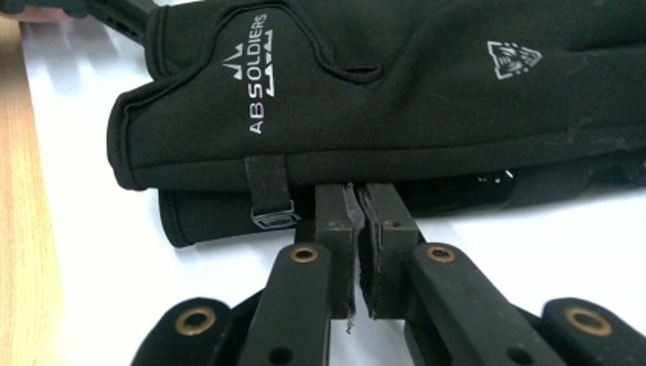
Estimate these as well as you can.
The real-world distance between point (601,37) and point (229,176) is approximately 12 centimeters.
Of point (601,37) and point (95,162), the shallower in depth is point (601,37).
The camera's distance to point (424,296) comes out to 6 centimeters.
In this image, the depth of point (116,240) is roughly 13 centimeters.
distance from point (383,78) to point (424,296) is roughly 6 centimeters
The camera's distance to point (119,349) comes out to 11 centimeters.
The distance of point (119,349) from point (116,240) is about 4 centimeters.
The range from the camera to point (383,78) is 9 centimeters.
